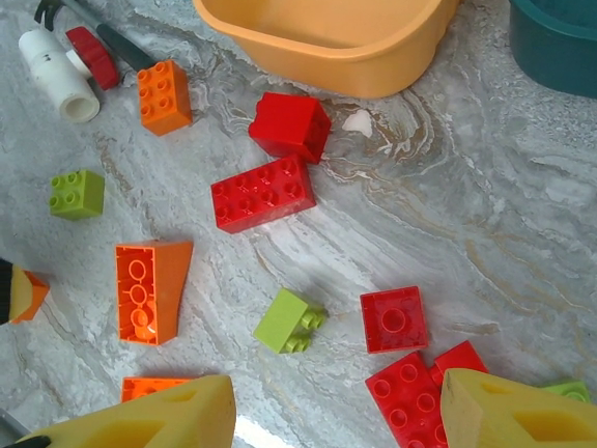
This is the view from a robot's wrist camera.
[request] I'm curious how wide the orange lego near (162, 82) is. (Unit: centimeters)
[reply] Looks like 3.6 cm.
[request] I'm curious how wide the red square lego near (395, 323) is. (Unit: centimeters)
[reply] Looks like 3.1 cm.
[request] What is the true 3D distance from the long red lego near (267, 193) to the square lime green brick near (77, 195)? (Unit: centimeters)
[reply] Around 15.5 cm.
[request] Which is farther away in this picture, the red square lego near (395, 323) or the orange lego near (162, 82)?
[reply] The farther one is the orange lego.
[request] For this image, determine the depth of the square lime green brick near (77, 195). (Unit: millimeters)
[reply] It's about 298 mm away.
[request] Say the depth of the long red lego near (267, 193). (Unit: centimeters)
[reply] About 25.5 cm.
